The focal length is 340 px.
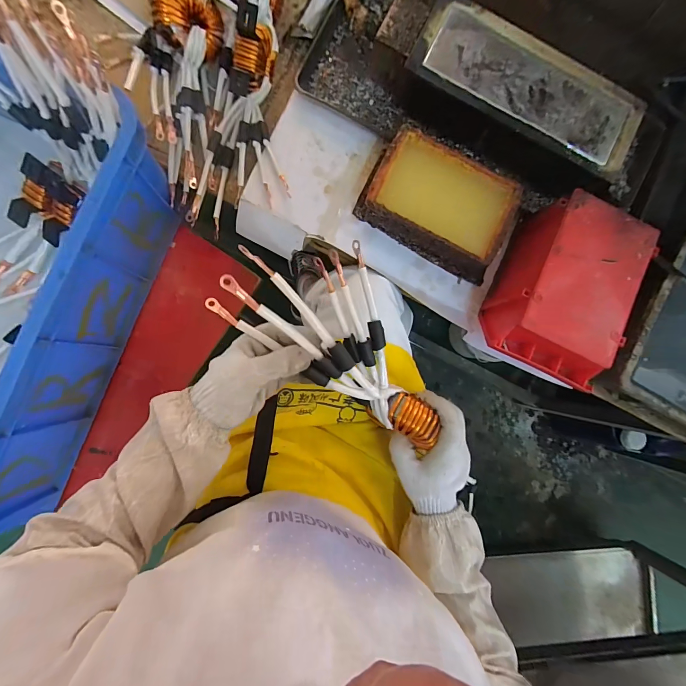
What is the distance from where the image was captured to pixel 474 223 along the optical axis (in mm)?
494

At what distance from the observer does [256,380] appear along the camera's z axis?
319 mm

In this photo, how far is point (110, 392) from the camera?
54.8 cm

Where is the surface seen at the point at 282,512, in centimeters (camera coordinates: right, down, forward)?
(-5.1, 14.1, 28.3)

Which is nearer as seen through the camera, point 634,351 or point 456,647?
point 456,647

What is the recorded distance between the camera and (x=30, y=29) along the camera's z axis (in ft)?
1.134

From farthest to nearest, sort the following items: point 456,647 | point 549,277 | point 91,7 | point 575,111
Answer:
point 91,7 > point 575,111 > point 549,277 > point 456,647

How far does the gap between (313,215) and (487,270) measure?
28.6 centimetres

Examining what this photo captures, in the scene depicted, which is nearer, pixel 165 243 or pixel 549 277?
pixel 549 277

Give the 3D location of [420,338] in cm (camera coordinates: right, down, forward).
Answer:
(27.4, -1.4, 119.9)

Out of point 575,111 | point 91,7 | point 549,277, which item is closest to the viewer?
point 549,277

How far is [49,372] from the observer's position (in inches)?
16.67

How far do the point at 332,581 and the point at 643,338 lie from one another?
546 mm

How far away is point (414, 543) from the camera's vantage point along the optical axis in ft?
1.288

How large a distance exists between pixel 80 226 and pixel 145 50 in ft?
0.967

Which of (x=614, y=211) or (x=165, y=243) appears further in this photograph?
(x=165, y=243)

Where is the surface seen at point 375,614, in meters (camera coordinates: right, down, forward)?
(0.022, 0.186, 0.231)

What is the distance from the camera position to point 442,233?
0.500 metres

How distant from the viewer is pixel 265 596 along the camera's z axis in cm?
20.5

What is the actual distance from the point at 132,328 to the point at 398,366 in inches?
17.06

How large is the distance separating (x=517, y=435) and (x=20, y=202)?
154.7 centimetres

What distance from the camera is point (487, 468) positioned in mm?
1348

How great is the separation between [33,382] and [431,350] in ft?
3.440
